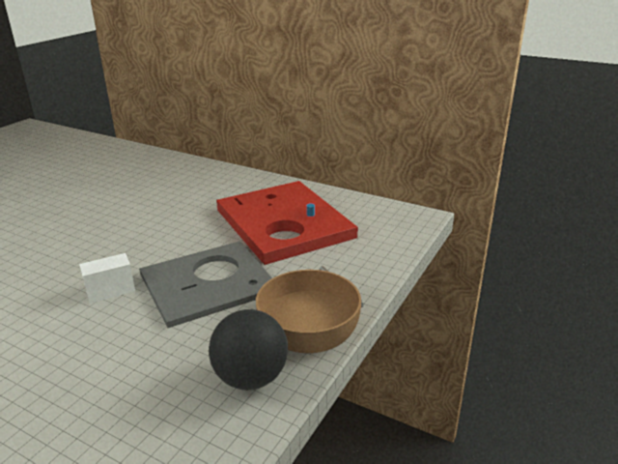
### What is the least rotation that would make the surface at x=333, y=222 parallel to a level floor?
0°

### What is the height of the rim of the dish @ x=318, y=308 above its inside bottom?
23 millimeters

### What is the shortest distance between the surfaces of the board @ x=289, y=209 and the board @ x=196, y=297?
8 millimeters

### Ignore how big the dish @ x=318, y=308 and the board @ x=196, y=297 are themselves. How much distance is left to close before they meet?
12 millimeters

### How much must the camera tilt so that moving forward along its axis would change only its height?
60°

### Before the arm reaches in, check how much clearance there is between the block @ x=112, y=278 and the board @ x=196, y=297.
12 millimeters

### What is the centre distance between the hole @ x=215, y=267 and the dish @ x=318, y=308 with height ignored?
137 millimeters

